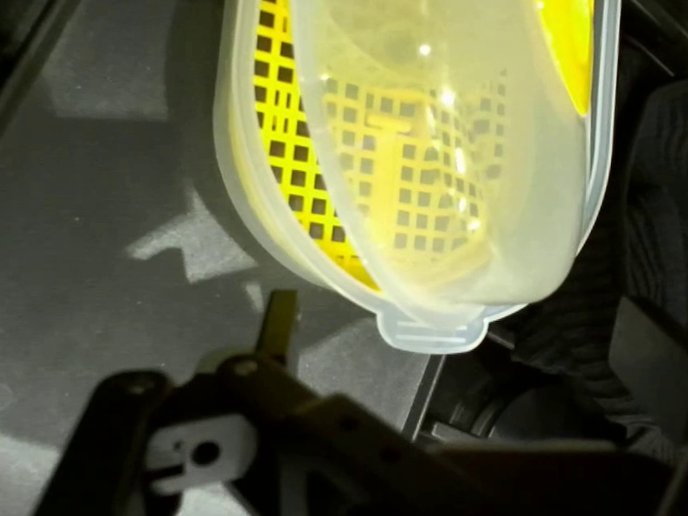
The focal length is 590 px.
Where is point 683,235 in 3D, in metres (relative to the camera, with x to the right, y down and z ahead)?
(0.180, -0.012, 0.310)

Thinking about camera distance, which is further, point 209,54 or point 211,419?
point 209,54

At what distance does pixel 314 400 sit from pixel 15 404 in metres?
0.18

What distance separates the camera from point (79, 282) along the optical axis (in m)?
0.24

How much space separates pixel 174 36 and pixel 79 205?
8.4 centimetres

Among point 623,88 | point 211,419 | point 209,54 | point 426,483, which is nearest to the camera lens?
point 426,483

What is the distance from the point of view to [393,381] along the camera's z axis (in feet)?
0.99

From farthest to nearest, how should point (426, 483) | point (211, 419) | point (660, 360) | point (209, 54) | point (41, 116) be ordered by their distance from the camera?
point (209, 54) > point (41, 116) > point (660, 360) > point (211, 419) > point (426, 483)

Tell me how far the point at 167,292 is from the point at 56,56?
0.340ft

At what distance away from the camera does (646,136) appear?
1.056 feet

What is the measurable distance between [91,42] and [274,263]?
119 millimetres

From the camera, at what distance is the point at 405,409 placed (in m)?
0.30

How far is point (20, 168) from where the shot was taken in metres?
0.23

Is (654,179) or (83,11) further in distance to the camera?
(654,179)

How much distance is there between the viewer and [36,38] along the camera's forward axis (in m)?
0.23

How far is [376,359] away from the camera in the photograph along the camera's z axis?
29.6cm

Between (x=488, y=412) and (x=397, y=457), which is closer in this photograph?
(x=397, y=457)

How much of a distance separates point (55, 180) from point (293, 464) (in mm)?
186

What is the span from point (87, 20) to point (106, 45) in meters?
0.01

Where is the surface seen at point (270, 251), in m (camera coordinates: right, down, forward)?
(-0.033, -0.003, 0.269)

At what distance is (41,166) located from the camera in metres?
0.23

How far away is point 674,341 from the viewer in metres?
0.13

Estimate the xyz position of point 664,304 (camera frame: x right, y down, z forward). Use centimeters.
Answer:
(14.9, 2.2, 27.2)
